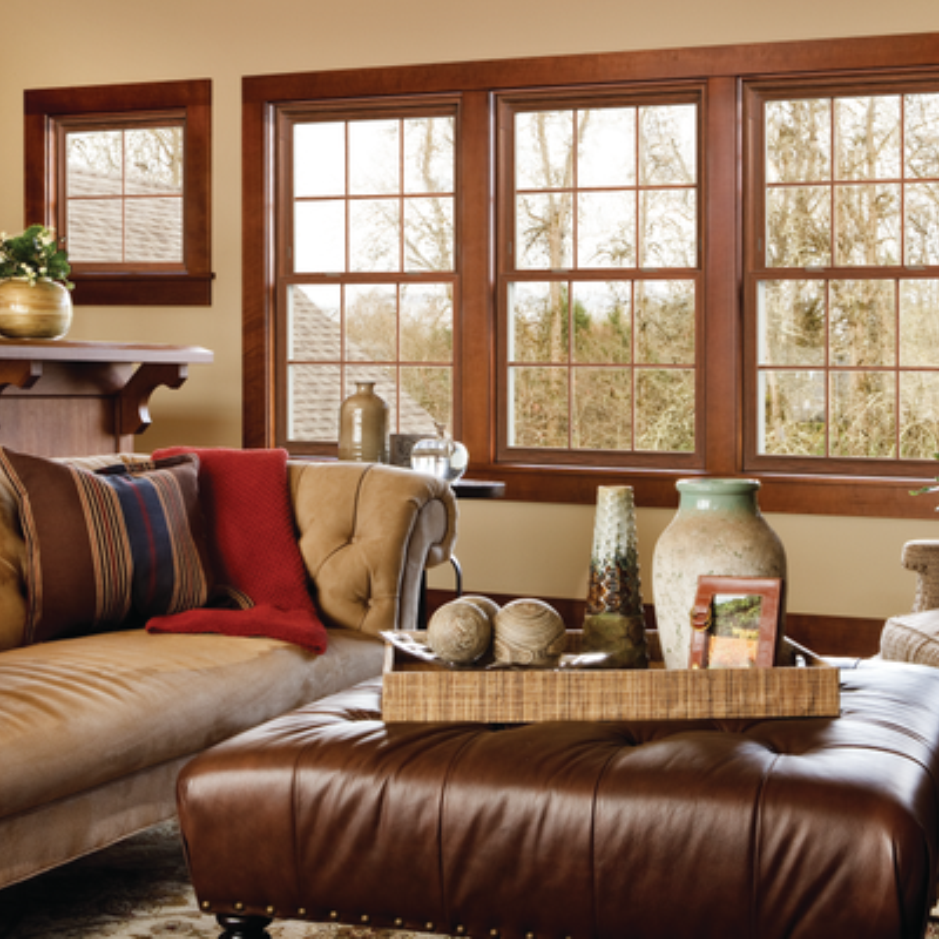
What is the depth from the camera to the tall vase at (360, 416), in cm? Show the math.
Edges: (365, 379), (363, 461)
Actual size across the view ~ 29.2 cm
Apparent size = sqrt((365 - 363)**2 + (461 - 379)**2) = 82 px
Focal length ~ 1410 px
Distance = focal length * actual size / apparent size = 1410 * 29.2 / 82 = 502.1 cm
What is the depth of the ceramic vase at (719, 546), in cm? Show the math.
Edges: (686, 478), (686, 667)
Actual size across the view ~ 32.0 cm
Apparent size = 667 - 478 = 189 px
Distance = focal length * actual size / apparent size = 1410 * 32.0 / 189 = 238.7 cm
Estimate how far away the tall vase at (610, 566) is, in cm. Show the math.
Edges: (601, 485), (617, 668)
Actual size across the view ~ 32.3 cm
Apparent size = sqrt((617 - 601)**2 + (668 - 485)**2) = 184 px
Distance = focal length * actual size / apparent size = 1410 * 32.3 / 184 = 247.5 cm
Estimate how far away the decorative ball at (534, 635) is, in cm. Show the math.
Edges: (493, 631), (566, 631)
Actual size across the view ~ 12.6 cm
Apparent size = 566 - 493 = 73 px
Distance = focal length * actual size / apparent size = 1410 * 12.6 / 73 = 243.4 cm
